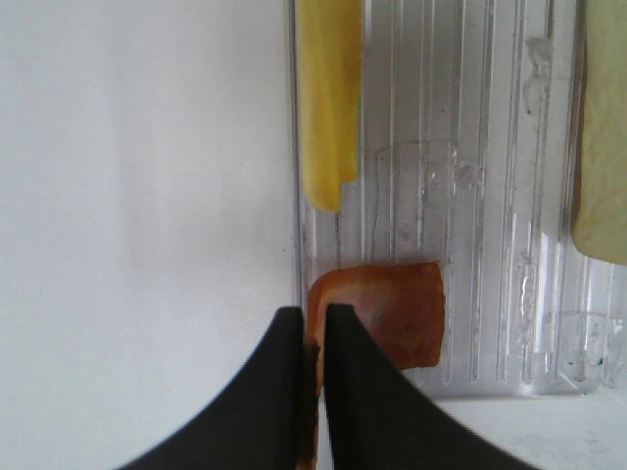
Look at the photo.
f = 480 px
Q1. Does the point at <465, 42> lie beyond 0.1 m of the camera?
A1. Yep.

